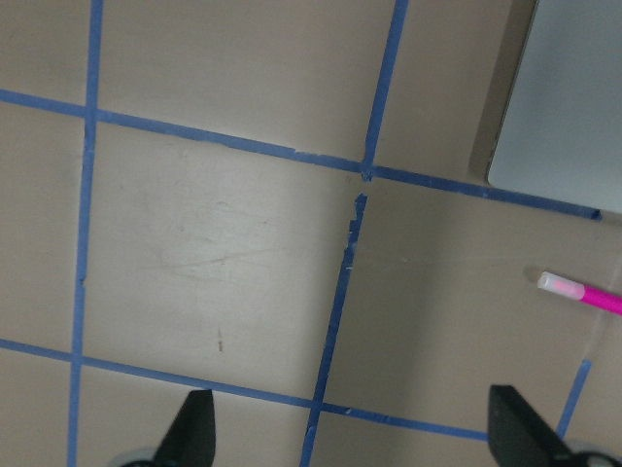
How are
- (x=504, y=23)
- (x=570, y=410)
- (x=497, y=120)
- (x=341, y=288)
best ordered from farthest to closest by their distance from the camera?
(x=570, y=410) → (x=341, y=288) → (x=497, y=120) → (x=504, y=23)

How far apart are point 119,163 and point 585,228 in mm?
403

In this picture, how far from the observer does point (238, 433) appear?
45.9 centimetres

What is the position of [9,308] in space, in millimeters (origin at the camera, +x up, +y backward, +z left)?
(-73, -432, 296)

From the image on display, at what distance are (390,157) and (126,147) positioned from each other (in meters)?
0.222

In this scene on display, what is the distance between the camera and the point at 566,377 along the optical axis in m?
0.433

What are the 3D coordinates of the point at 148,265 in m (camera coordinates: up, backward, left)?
(-0.030, -0.415, 0.156)

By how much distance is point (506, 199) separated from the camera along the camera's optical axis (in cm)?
38.4

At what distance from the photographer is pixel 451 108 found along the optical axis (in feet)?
1.193

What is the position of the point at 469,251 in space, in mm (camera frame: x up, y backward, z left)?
(-17, -399, -132)

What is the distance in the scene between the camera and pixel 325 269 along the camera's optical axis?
41.0cm

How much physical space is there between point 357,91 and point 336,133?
37 millimetres

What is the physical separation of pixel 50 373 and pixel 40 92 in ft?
0.877

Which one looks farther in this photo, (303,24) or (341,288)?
(341,288)

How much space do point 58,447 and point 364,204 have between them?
410mm

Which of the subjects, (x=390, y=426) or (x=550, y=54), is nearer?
(x=550, y=54)

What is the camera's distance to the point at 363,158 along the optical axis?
37.9 cm

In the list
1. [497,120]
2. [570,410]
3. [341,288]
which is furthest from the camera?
[570,410]

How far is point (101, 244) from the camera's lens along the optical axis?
16.17 inches

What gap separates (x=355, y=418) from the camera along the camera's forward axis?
453 mm

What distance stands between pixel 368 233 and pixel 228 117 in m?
0.154

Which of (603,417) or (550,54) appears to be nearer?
(550,54)

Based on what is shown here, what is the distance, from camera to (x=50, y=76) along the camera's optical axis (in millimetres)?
370
